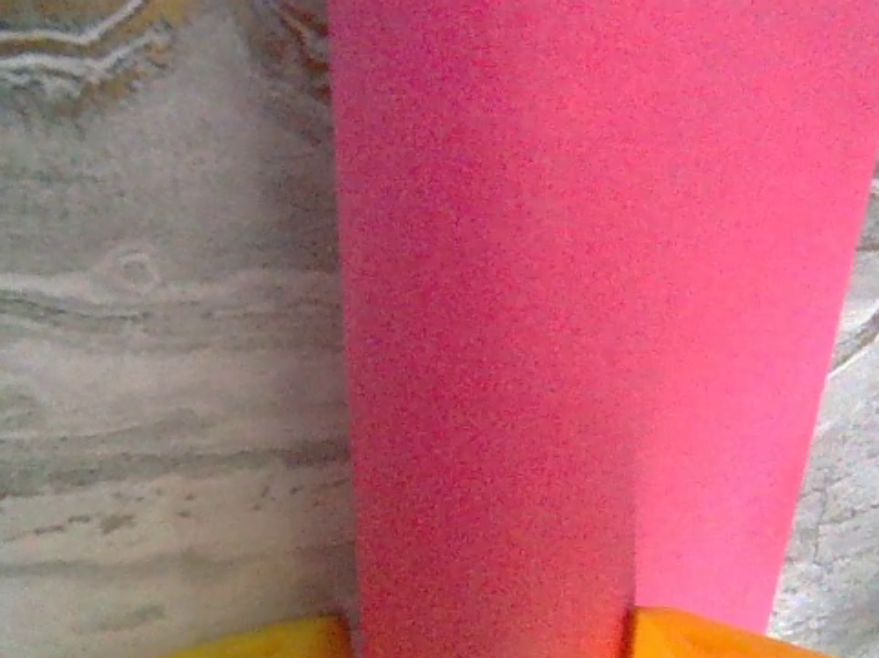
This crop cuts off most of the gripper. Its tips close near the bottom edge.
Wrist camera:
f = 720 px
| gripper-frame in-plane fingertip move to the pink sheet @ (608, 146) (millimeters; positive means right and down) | [13, -62] |
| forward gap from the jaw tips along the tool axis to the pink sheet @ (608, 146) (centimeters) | 0.7 |
